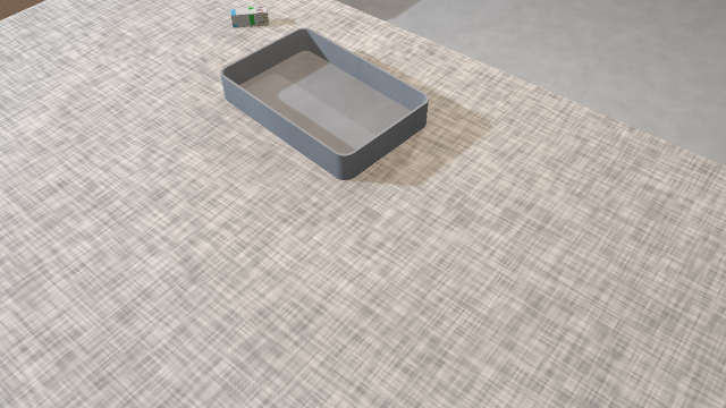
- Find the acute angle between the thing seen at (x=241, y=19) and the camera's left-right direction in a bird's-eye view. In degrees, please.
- 9°.
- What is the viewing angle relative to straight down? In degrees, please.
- 43°.
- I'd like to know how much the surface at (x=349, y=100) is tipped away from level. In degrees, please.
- 0°.
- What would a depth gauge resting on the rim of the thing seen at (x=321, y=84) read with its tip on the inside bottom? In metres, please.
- 0.036 meters.
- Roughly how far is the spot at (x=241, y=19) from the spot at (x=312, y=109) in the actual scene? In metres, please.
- 0.233 meters.
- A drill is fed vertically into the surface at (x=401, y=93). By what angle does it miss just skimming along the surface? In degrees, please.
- 0°.
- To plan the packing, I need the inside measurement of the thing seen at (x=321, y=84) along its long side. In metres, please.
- 0.231 meters.
